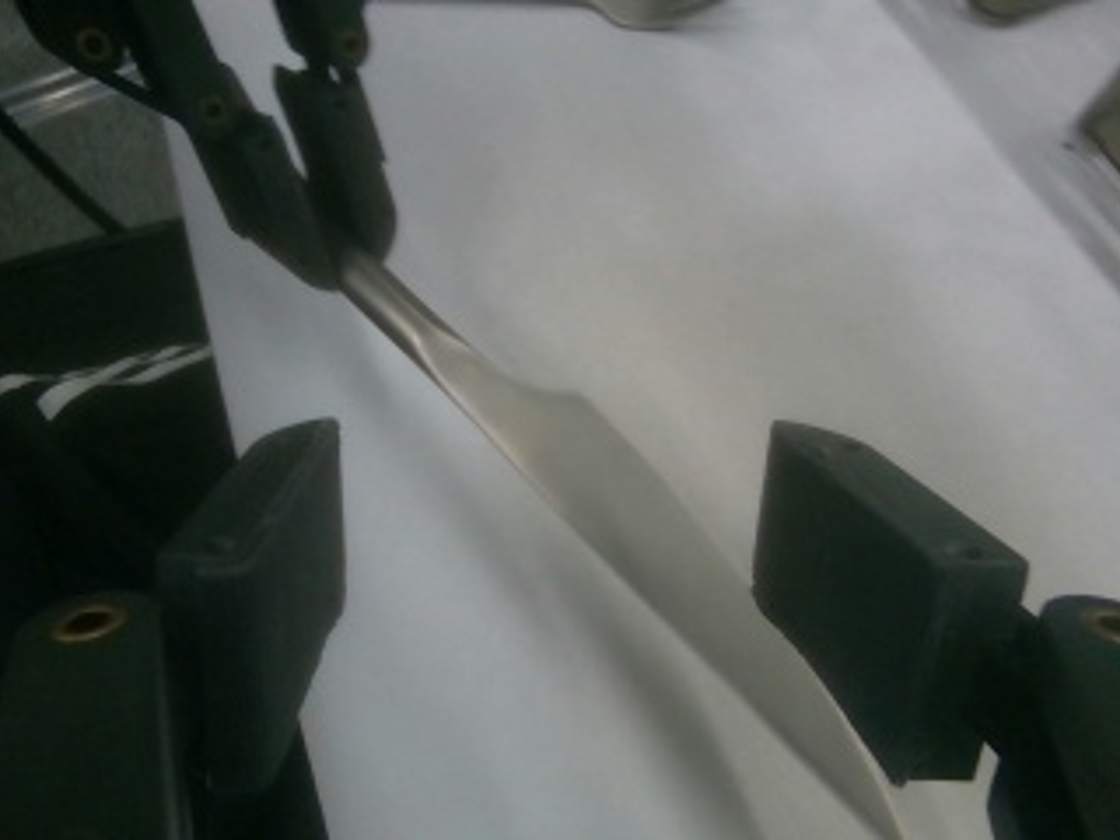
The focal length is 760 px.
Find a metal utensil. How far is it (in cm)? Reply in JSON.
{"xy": [547, 428], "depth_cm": 20.4}
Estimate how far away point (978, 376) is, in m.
0.200
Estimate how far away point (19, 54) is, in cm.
120.4
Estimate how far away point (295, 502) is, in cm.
8.1
